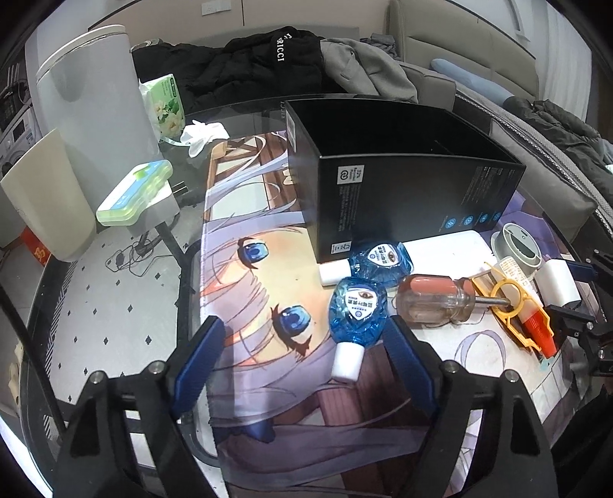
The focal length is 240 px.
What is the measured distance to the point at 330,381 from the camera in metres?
0.105

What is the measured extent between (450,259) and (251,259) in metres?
0.139

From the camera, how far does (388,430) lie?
0.281ft

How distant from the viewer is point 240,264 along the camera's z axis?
15.2 cm

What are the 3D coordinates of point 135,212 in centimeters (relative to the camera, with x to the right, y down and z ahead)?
(-13.8, -3.4, 15.4)

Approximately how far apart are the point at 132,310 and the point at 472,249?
0.839 metres

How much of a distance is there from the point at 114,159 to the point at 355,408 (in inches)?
12.47

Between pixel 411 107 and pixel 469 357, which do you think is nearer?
pixel 469 357

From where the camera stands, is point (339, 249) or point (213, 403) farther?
point (339, 249)

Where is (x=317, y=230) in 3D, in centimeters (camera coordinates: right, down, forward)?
(0.7, -1.4, 13.0)

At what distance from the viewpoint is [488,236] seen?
6.49 inches

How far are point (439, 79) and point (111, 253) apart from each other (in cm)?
150.4

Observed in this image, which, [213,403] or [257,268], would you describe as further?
[257,268]

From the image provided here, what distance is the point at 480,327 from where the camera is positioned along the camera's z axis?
0.115m

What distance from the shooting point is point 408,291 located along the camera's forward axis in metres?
0.111

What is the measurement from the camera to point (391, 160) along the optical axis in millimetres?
101

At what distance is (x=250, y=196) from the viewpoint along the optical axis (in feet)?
0.657

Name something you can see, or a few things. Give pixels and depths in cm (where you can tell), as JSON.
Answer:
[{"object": "green case", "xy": [134, 192], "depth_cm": 15.6}, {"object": "tissue pack", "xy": [169, 104], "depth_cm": 28.1}, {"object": "clear-handled screwdriver", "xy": [433, 303]}, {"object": "open black box", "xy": [402, 192], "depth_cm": 11.8}, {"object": "crumpled white wrapper", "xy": [203, 134], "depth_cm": 28.6}, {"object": "white bin", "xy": [88, 100]}]
